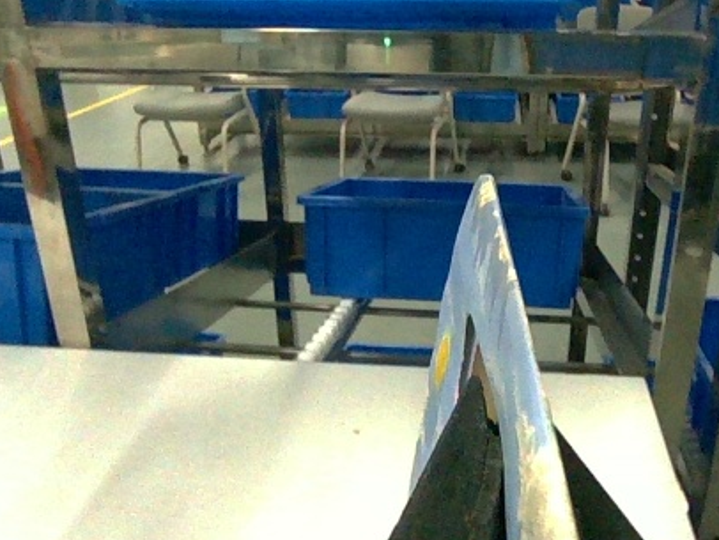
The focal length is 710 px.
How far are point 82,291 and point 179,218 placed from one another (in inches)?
17.89

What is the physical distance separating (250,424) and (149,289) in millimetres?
541

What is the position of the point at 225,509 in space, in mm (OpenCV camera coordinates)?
(-103, 187, 580)

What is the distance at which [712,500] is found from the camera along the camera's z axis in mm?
774

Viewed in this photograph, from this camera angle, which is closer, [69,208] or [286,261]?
[69,208]

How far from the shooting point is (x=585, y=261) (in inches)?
49.84

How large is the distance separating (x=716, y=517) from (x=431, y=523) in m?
0.86

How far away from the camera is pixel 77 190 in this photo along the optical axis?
0.76 metres

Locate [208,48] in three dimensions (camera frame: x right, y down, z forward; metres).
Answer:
(-0.133, -0.198, 0.638)

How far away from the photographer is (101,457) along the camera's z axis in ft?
2.13

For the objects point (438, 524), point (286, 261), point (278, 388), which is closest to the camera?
point (438, 524)

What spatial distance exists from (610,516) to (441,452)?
0.061 feet

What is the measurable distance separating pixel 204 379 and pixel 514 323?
674mm

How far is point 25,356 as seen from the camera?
80.0 cm

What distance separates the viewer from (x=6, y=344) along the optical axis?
0.90 m

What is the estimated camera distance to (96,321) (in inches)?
32.22

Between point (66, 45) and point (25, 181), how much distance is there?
0.491 feet

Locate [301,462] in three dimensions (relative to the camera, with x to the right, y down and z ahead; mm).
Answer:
(-47, 164, 622)

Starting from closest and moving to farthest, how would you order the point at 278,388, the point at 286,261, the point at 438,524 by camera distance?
the point at 438,524
the point at 278,388
the point at 286,261

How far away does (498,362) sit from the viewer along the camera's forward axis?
0.326 ft

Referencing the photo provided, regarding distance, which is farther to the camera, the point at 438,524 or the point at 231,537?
the point at 231,537

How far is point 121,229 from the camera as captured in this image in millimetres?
1039

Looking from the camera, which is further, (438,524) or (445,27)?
(445,27)
